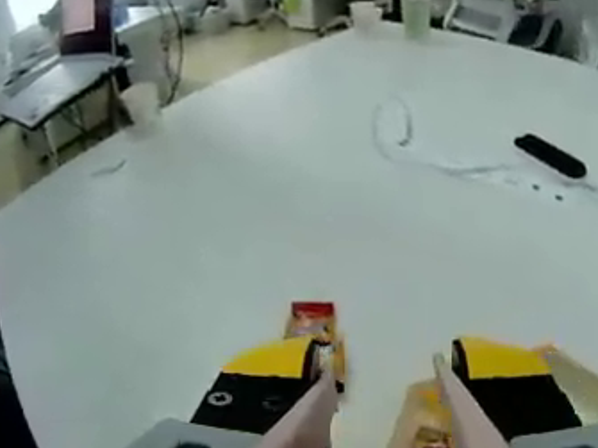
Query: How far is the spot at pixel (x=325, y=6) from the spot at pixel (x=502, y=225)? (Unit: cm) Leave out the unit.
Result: 384.6
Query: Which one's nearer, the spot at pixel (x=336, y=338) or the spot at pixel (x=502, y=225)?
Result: spot at pixel (x=336, y=338)
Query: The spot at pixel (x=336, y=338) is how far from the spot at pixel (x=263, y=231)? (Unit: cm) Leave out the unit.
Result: 19.4
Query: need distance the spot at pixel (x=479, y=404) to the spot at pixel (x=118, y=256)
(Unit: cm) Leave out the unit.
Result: 51.5
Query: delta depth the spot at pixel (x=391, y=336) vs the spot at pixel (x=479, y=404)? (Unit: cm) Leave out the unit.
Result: 28.6
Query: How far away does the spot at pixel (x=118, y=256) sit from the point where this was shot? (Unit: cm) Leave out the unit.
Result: 49.2
